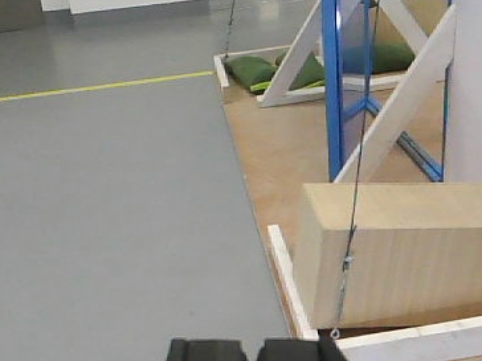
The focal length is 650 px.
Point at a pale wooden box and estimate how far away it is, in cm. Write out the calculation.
Location: (445, 251)
Opposite edges: (423, 184), (423, 323)
Apparent size = 323 - 184 = 139 px
True size ≈ 30.4 cm
Depth = focal length · true size / apparent size = 650 · 30.4 / 139 = 142.2 cm
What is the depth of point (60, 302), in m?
1.747
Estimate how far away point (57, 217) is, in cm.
217.8
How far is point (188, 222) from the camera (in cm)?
206.1
